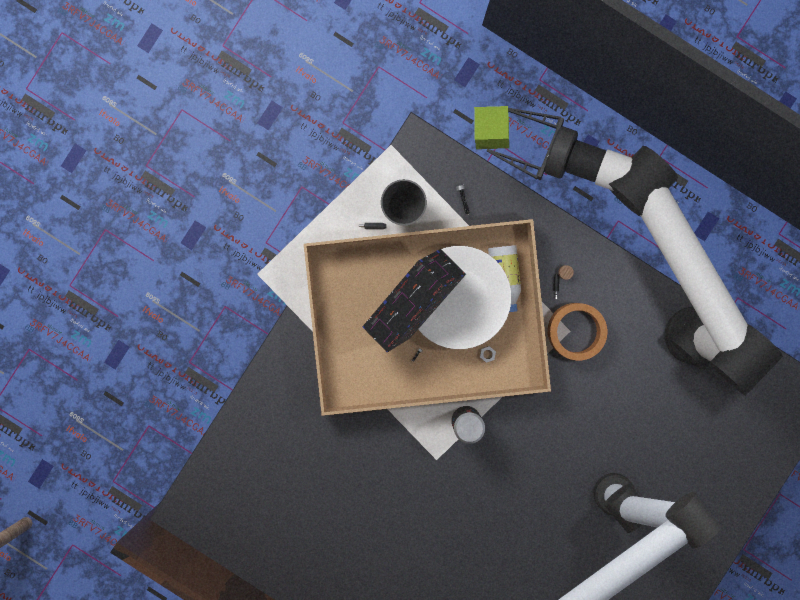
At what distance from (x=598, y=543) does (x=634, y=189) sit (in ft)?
2.213

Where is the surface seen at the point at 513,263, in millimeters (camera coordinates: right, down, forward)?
(199, -64, 2486)

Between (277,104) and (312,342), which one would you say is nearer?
(312,342)

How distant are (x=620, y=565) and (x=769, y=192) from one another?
48.49 inches

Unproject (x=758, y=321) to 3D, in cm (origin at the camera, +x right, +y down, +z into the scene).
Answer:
(81.1, 4.9, 321.3)

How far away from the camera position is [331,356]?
2535 millimetres

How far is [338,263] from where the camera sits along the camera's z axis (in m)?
2.532

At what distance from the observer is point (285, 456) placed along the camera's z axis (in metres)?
2.542

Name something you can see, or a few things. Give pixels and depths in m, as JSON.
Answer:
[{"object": "can", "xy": [468, 424], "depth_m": 2.405}]

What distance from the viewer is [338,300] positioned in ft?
8.310

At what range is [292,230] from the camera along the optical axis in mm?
3213

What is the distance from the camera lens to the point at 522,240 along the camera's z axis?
2.530 meters

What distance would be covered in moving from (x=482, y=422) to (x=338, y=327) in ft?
1.057

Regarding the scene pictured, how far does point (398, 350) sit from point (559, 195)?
83.4 centimetres

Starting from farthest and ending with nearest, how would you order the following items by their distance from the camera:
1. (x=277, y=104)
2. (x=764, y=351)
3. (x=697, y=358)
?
(x=277, y=104) → (x=697, y=358) → (x=764, y=351)

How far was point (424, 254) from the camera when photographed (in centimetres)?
253.1

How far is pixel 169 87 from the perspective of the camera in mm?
3209

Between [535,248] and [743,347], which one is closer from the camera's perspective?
[743,347]
